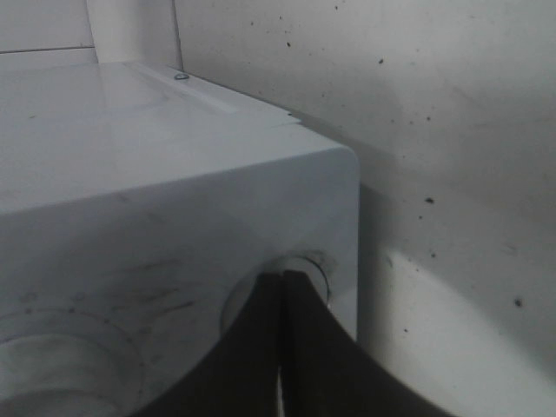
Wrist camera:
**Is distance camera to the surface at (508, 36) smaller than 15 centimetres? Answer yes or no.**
yes

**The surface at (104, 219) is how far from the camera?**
10.4 centimetres

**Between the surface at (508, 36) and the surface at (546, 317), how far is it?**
6.5 centimetres

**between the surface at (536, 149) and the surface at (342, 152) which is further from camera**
the surface at (342, 152)

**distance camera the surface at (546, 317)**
10.1 centimetres

